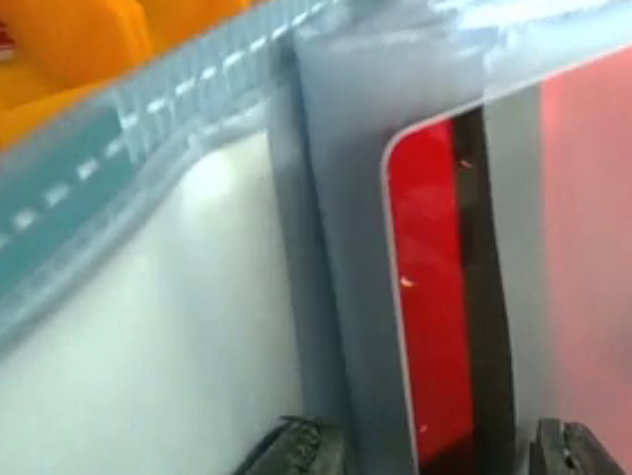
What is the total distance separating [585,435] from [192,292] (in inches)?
1.59

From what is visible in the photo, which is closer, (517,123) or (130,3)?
(517,123)

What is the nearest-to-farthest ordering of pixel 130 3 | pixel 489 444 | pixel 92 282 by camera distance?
1. pixel 92 282
2. pixel 489 444
3. pixel 130 3

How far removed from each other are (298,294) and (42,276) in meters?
0.03

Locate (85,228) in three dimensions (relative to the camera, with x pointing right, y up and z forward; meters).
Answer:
(-0.017, 0.001, 0.070)

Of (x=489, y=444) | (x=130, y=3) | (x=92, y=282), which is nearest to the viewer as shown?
(x=92, y=282)

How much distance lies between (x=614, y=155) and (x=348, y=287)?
0.105 ft

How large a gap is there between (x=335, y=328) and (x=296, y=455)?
1.3cm

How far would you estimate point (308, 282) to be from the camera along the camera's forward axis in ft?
0.29

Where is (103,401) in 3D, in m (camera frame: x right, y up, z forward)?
(-0.017, -0.013, 0.076)

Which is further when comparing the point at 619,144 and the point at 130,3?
the point at 130,3

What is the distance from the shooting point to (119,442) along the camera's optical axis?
0.08m

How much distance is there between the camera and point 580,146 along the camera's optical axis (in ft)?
0.29

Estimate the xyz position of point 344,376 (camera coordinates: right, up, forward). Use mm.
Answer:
(3, -14, 94)

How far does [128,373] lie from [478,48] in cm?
4.1

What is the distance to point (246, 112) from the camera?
7.6 cm

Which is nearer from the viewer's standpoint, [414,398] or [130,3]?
[414,398]

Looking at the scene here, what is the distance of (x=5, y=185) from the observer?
0.217ft

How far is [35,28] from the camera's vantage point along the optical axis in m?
0.60

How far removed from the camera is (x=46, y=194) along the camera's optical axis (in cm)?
6.7

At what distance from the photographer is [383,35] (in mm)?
75

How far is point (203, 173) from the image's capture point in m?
0.08
